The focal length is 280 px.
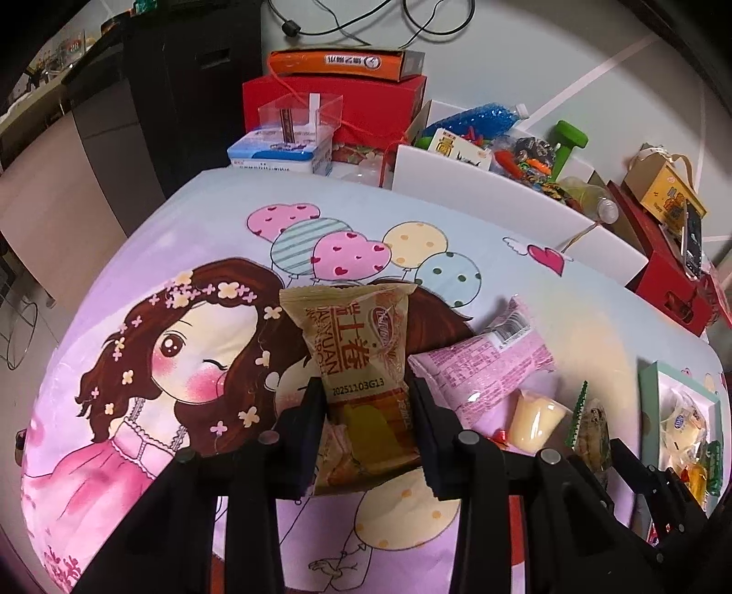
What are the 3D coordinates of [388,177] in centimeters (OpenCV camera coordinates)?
(3.2, -18.9, 35.3)

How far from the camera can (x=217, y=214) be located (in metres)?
0.25

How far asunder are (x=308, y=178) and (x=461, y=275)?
0.680ft

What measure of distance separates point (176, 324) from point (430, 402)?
18.9 centimetres

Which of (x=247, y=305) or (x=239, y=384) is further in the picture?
(x=247, y=305)

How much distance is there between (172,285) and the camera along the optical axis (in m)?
0.20

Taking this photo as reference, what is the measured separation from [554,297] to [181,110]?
570mm

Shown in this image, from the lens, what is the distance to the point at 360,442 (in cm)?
10.4

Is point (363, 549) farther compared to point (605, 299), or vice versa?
point (605, 299)

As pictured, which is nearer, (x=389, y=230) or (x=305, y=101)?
(x=389, y=230)

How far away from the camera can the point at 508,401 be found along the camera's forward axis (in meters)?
0.18

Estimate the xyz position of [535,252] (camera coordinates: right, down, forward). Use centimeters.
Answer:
(18.9, -6.9, 26.5)

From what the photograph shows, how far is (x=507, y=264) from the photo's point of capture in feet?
0.82

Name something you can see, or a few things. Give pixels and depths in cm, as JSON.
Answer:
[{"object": "tan egg-roll packet", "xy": [362, 347], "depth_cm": 11.5}]

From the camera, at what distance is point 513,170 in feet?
1.25

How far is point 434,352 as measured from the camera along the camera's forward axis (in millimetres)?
174

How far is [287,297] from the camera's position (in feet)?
0.42

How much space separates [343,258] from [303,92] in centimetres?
34.8
